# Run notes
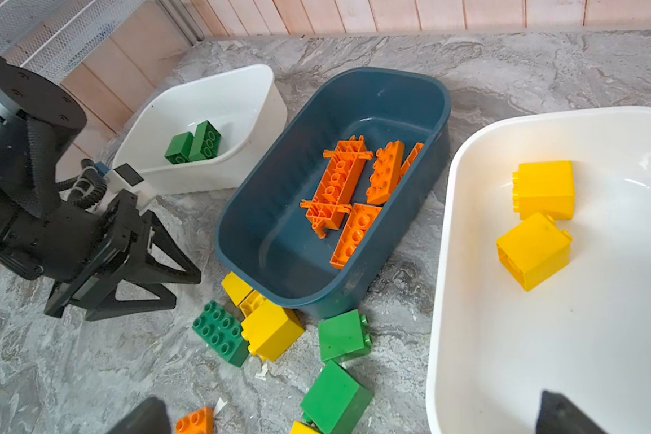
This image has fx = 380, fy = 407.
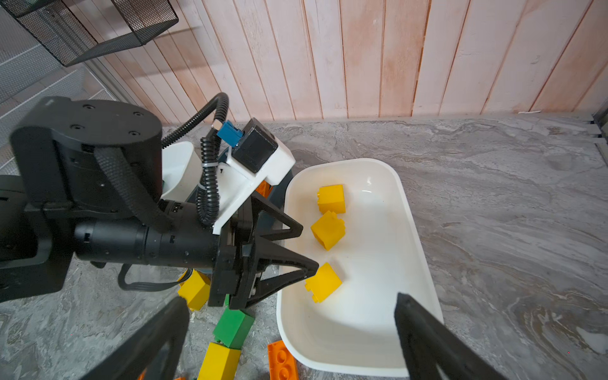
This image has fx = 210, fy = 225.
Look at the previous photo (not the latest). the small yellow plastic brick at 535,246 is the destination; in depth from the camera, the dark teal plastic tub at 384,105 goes closer
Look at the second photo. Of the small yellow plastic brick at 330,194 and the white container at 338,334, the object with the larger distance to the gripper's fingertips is the small yellow plastic brick.
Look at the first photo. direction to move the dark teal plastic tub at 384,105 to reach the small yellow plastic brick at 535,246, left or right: right
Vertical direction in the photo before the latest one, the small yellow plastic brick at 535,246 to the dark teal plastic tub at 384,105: up.
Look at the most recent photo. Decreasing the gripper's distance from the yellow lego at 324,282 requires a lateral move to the right.
